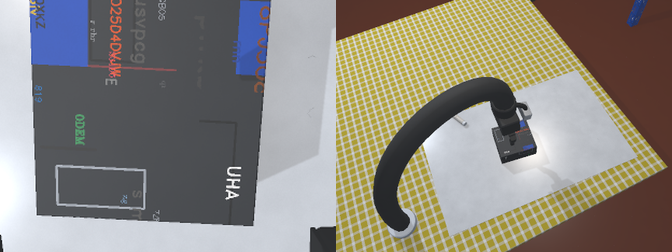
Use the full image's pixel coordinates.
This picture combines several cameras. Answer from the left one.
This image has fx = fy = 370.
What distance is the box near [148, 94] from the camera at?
18.9 centimetres
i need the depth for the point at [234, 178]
19.2 centimetres
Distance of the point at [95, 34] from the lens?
18.6 centimetres
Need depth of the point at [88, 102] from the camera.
19.3 centimetres
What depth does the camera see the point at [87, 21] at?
18.5 centimetres
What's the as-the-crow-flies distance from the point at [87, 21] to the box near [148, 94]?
4.6 centimetres
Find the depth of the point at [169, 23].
18.1 centimetres
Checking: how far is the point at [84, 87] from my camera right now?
19.2 centimetres
